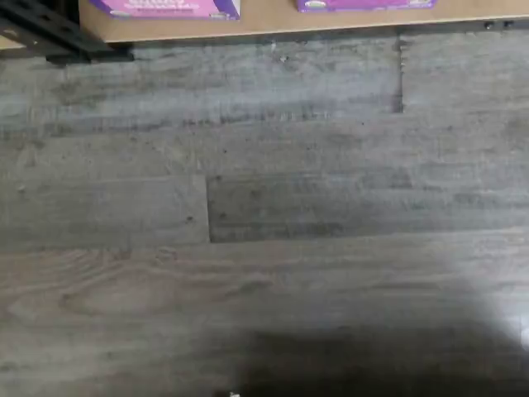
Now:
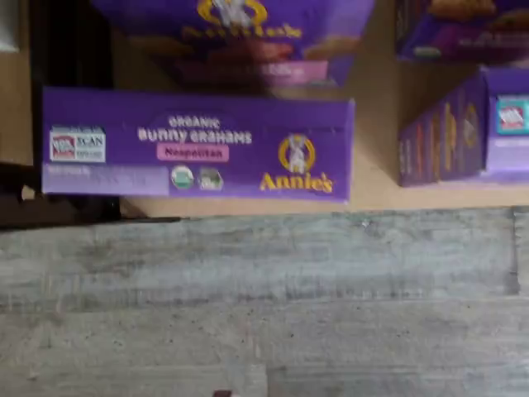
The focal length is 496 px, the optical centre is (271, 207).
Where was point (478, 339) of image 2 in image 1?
[369, 149]
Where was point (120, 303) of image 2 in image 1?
[88, 129]
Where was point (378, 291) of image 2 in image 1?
[293, 114]
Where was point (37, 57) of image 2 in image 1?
out of view
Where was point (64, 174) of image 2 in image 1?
out of view
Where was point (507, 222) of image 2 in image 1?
[395, 54]
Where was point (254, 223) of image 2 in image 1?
[194, 61]
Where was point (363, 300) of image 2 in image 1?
[280, 122]
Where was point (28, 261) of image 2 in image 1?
[15, 97]
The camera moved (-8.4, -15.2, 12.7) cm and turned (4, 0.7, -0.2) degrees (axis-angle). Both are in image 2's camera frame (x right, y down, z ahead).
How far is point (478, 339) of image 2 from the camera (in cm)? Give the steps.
Same point in image 1: (369, 149)
Lens distortion: small
Without the rotation = (369, 149) rotated by (-4, -0.7, 0.2) degrees = (362, 184)
Disparity in y = 184 - 339 = -155 px
Pixels from centre = 184 - 207 = -23 px
Depth = (focal length * move down - pixels from centre * move ahead) / disparity = (496 * (-15.2) - (-23) * 12.7) / (-155) = (-7539.2 - (-292.1)) / (-155) = -7247.1 / (-155) = 46.8 cm
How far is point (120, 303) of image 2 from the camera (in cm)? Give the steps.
Same point in image 1: (88, 129)
Lens distortion: small
Without the rotation = (88, 129) rotated by (-4, -0.7, 0.2) degrees = (83, 163)
Disparity in y = 163 - 303 = -140 px
Pixels from centre = 163 - 207 = -44 px
Depth = (focal length * move down - pixels from centre * move ahead) / disparity = (496 * (-15.2) - (-44) * 12.7) / (-140) = (-7539.2 - (-558.8)) / (-140) = -6980.4 / (-140) = 49.9 cm
